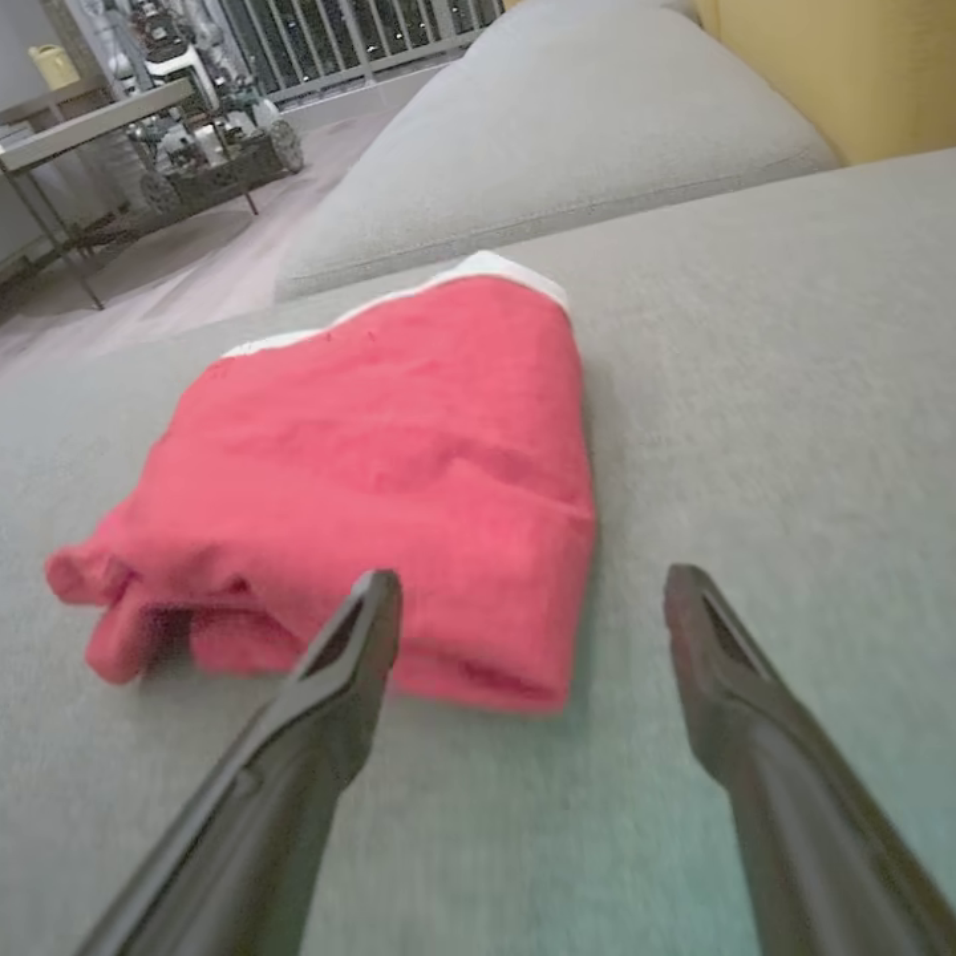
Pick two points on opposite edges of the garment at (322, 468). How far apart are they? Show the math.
Physical size ≈ 13.4 cm
Endpoints: (148, 456), (592, 489)
Apparent size = sqrt((592 - 148)^2 + (489 - 456)^2) = 445 px
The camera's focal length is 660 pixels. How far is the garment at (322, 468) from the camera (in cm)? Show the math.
Distance from the camera = focal length * physical size / apparent size = 660 * 13.4 / 445 = 19.9 cm
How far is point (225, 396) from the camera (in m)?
0.22
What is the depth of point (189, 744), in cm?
19.3
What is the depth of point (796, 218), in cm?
32.6
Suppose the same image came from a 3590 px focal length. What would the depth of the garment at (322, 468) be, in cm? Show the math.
Distance from the camera = focal length * physical size / apparent size = 3590 * 13.4 / 445 = 108.1 cm
